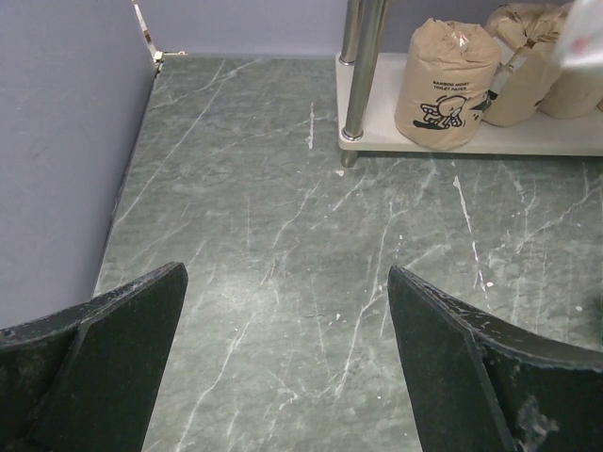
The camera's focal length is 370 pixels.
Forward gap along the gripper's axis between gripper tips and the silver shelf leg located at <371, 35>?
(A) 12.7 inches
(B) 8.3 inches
(A) 12.7 inches
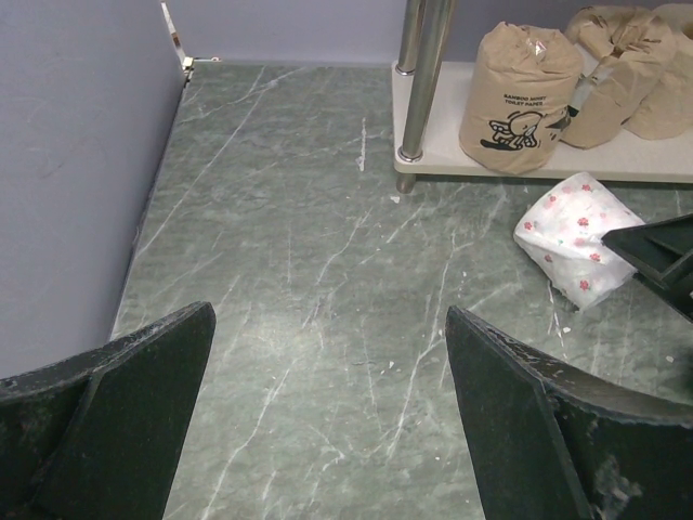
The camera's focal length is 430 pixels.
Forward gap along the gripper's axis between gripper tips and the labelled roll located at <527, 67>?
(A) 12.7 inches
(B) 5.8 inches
(A) 12.7 inches
